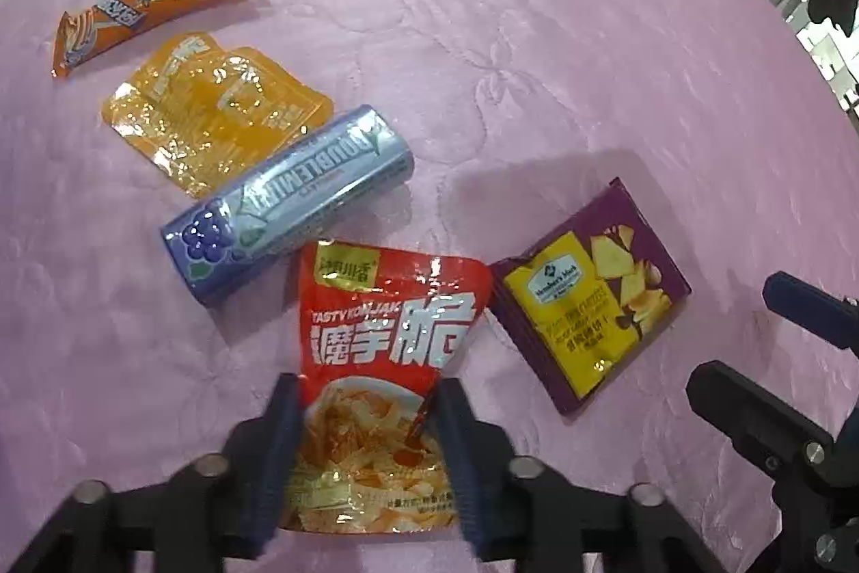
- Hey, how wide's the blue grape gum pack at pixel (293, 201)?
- 28 millimeters.
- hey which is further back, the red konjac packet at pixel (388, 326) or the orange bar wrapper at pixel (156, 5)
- The orange bar wrapper.
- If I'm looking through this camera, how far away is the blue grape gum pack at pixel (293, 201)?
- 114 millimeters.
